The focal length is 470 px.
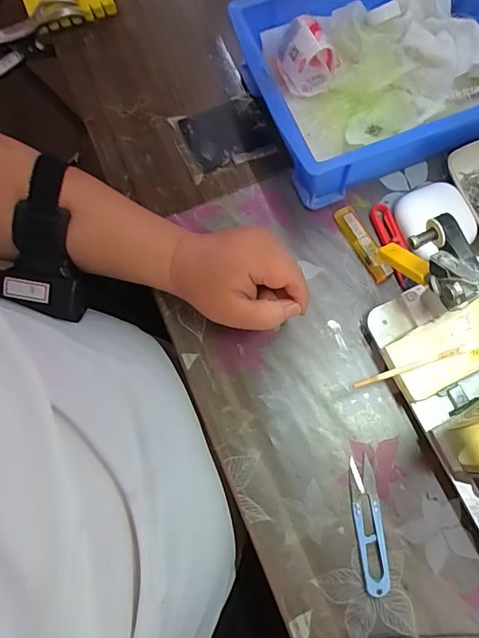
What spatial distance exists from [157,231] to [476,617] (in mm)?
396

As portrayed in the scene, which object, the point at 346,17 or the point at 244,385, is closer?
the point at 244,385

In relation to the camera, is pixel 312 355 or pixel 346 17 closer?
pixel 312 355

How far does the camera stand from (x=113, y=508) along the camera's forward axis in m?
0.295

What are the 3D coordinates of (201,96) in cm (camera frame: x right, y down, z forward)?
(-3.3, -23.1, 50.9)

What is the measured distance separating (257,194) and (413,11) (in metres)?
0.233

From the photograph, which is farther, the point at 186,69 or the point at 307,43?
the point at 186,69

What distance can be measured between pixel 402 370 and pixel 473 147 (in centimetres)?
24.0

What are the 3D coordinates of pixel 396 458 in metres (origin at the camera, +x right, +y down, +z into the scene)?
(0.135, 0.120, 0.378)

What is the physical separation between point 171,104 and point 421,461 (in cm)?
43.3

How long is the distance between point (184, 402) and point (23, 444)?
0.152 meters

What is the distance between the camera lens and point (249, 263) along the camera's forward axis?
34.5cm

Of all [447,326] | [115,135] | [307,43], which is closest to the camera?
[447,326]

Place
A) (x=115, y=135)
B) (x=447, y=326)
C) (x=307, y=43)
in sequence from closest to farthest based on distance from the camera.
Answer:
(x=447, y=326) < (x=307, y=43) < (x=115, y=135)

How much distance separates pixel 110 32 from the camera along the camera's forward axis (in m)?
0.534

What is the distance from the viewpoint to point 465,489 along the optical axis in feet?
1.114

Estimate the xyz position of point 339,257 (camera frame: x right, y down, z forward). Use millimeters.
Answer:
(98, -56, 430)

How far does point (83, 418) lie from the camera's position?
1.024 feet

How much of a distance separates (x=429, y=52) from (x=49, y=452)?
17.31 inches

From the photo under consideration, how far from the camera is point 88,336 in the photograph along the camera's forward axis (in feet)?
1.276

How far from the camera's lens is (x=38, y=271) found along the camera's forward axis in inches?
15.76

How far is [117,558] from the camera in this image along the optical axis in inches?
11.39

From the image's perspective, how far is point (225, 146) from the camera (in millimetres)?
466
